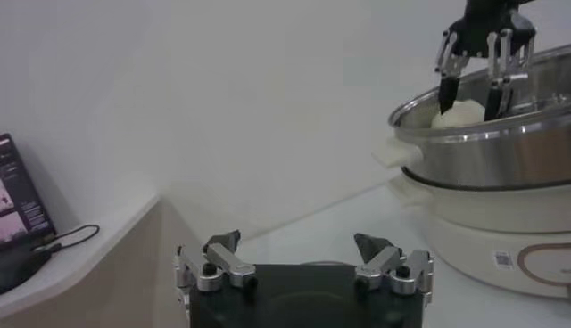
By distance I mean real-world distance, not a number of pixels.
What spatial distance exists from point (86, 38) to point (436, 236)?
2.555 feet

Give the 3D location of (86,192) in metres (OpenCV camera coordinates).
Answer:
(-0.492, 0.068, 0.716)

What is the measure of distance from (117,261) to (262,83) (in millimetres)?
596

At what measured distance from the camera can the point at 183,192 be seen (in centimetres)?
72.5

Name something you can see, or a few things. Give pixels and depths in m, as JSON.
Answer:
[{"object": "laptop", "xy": [20, 214], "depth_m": 0.676}]

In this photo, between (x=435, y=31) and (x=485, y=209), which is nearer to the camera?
(x=485, y=209)

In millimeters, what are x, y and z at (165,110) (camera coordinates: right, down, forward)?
(-279, -125, 673)

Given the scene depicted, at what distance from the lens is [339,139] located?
707mm

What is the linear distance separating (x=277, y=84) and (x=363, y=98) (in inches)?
7.95

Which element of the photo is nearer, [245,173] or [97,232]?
[97,232]

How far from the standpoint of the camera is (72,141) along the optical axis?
0.682 metres

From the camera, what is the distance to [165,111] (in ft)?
2.209

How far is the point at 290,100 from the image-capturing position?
0.678 meters

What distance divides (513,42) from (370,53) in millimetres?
397

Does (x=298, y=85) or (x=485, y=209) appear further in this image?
(x=298, y=85)

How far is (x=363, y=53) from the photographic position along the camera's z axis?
2.157 ft

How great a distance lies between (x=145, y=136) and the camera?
0.686m

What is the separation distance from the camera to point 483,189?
309mm
